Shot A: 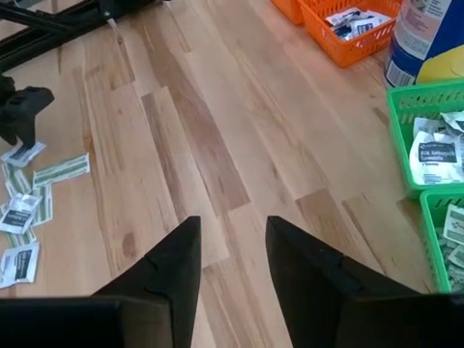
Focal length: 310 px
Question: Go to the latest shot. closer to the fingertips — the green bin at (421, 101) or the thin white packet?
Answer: green bin

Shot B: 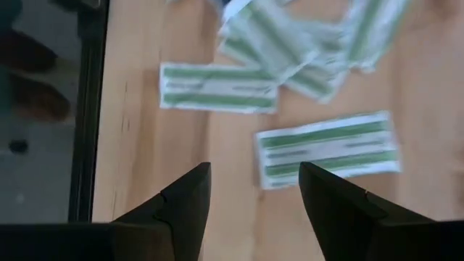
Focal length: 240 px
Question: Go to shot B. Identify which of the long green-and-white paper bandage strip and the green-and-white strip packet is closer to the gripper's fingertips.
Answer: green-and-white strip packet

